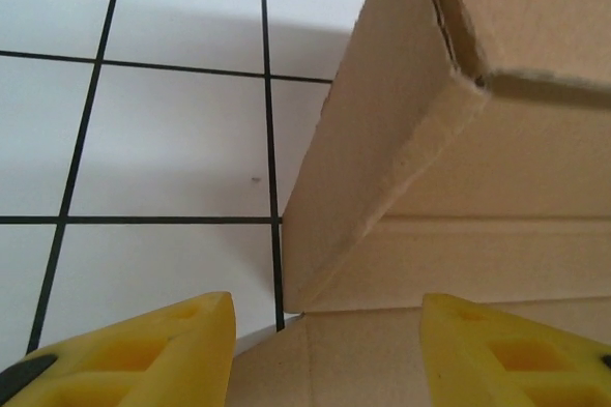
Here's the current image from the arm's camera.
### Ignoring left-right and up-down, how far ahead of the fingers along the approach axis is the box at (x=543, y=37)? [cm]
0.6 cm

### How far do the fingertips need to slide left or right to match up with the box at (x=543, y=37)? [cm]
3.8 cm to the right

